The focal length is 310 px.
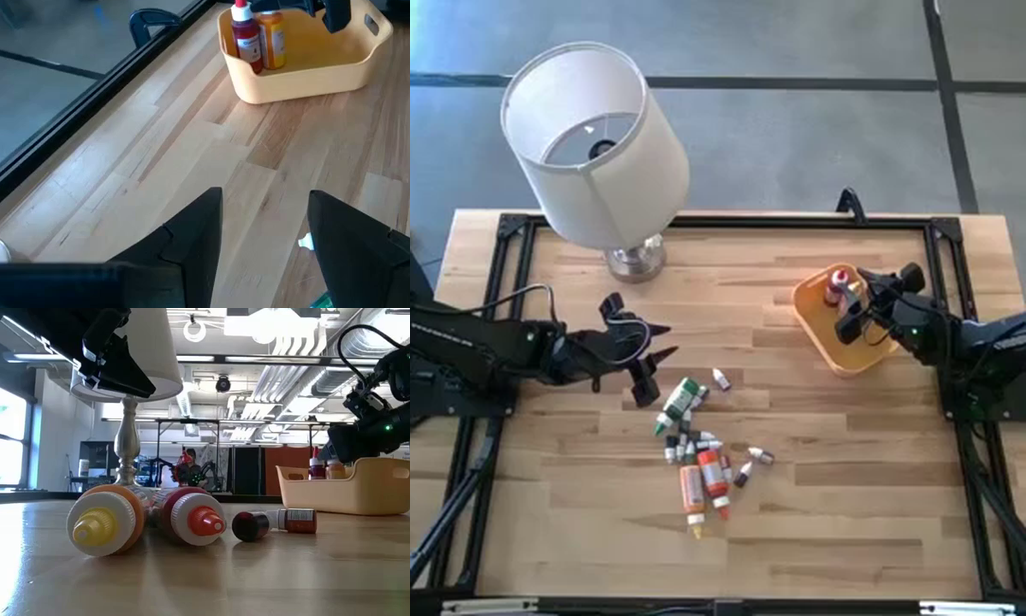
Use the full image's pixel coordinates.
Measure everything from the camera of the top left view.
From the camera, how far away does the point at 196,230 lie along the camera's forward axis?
2.89 inches

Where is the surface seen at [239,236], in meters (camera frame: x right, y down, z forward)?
(0.033, 0.076, 0.284)

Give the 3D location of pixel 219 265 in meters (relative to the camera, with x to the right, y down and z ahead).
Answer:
(0.013, 0.098, 0.269)

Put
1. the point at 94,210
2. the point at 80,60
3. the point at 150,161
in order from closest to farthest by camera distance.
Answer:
the point at 94,210
the point at 150,161
the point at 80,60

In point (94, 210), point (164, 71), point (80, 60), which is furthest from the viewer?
point (80, 60)

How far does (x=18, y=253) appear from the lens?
0.32 m

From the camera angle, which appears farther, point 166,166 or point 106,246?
point 166,166

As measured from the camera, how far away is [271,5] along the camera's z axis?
36.3 cm

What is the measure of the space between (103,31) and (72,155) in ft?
8.40

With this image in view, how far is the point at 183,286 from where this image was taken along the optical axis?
0.201 feet

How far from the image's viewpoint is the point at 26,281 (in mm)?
37

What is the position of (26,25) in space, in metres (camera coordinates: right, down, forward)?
(-1.607, -1.175, 2.984)

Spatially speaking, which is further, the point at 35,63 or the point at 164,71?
the point at 35,63

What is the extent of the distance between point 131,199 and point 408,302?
31.3 centimetres

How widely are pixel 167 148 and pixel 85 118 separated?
14.2cm

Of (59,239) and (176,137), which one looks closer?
(59,239)

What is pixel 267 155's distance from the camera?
1.121 ft

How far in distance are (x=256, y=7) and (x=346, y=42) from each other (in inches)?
6.28

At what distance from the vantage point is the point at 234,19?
389 millimetres

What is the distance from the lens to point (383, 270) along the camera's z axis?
2.24 inches

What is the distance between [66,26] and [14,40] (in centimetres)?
43.4

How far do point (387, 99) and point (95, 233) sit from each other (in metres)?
0.37

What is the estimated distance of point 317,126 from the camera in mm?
357
